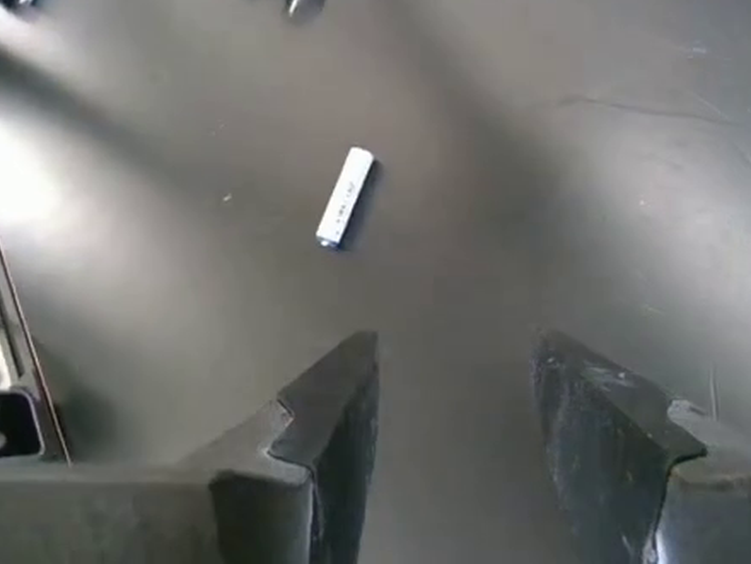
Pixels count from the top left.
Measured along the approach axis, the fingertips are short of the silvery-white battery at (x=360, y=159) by 146 mm.
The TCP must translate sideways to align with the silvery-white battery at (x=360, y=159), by 25 mm to the left.
